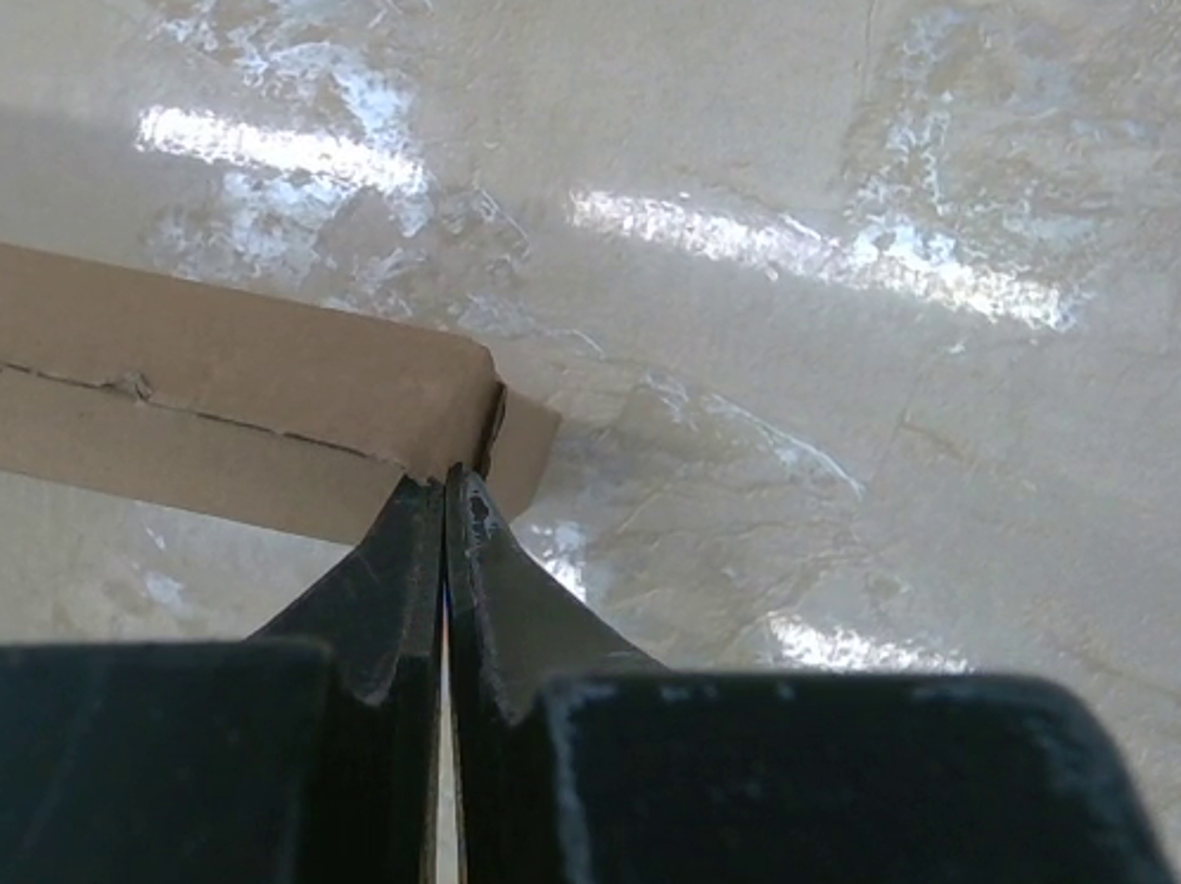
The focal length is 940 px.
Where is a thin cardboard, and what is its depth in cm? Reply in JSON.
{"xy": [278, 413], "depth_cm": 14.8}
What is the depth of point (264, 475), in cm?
15.7
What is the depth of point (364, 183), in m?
0.288
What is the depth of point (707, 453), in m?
0.272
